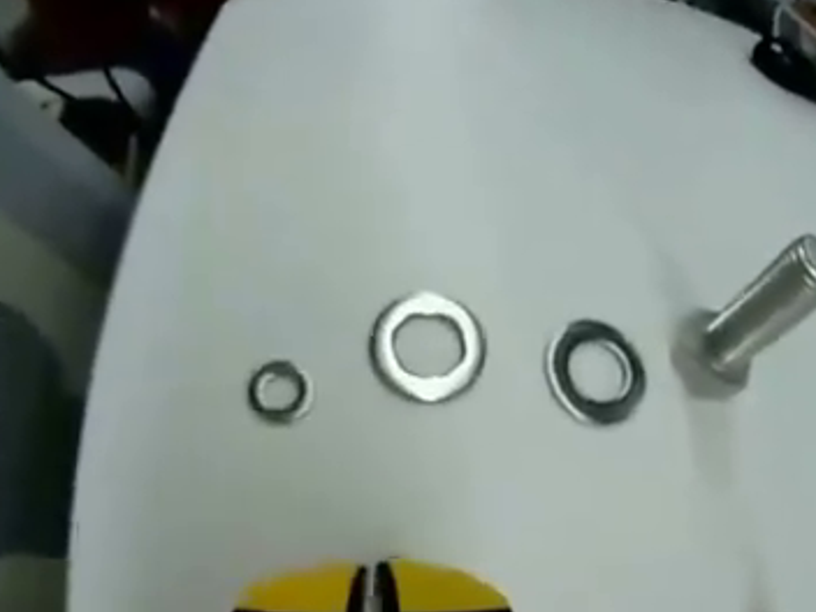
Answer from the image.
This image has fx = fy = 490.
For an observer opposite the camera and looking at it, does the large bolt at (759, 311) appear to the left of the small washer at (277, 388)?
yes
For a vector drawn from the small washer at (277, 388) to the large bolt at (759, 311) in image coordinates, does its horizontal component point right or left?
right
